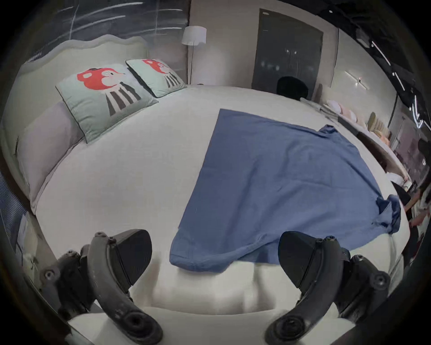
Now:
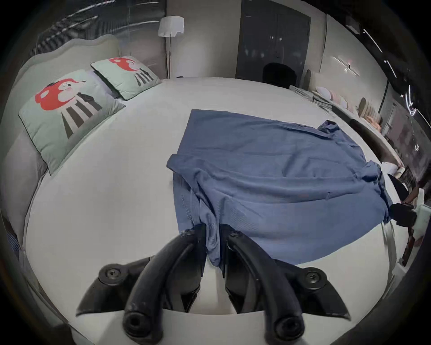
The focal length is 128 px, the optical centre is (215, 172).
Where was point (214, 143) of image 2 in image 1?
[238, 129]
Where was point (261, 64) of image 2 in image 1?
[275, 77]
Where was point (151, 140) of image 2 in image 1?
[191, 124]
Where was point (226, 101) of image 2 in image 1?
[245, 105]
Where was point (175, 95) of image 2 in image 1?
[202, 98]
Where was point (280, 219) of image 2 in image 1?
[284, 170]
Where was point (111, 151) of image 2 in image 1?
[155, 128]
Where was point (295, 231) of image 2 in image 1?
[295, 178]
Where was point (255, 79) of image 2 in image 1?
[269, 91]
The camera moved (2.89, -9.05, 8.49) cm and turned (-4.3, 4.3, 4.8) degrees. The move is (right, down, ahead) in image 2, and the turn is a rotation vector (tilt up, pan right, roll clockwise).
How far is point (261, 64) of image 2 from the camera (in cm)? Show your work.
Match in image 1: (275, 77)
Lens distortion: too large to triangulate
Estimated depth ≈ 182.0 cm
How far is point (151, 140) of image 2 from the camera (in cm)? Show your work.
Match in image 1: (191, 124)
Lens distortion: too large to triangulate
Estimated depth ≈ 25.0 cm
